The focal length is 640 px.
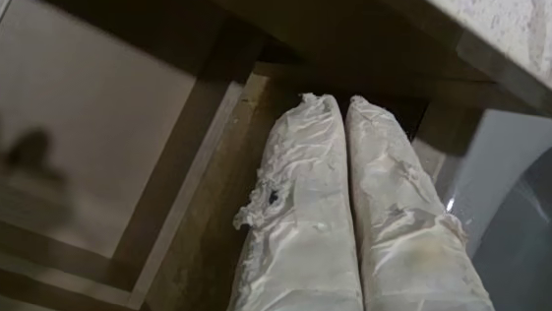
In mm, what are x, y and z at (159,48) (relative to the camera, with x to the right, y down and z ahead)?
(-138, -128, 760)

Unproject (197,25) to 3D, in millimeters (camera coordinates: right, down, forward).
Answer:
(-95, -159, 776)

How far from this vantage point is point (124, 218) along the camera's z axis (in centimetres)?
77.2

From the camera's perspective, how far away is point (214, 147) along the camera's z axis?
73.9 cm

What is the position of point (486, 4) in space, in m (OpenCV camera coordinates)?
(0.098, -0.070, 0.291)

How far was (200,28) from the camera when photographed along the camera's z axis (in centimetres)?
77.7

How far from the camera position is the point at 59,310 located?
61.5cm

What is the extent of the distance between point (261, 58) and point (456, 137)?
0.259 m

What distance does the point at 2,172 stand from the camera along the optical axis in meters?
0.706

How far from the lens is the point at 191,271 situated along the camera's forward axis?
80.7 centimetres

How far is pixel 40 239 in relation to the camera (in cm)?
73.5

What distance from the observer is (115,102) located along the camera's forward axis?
748mm

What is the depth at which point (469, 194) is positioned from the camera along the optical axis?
22.78 inches
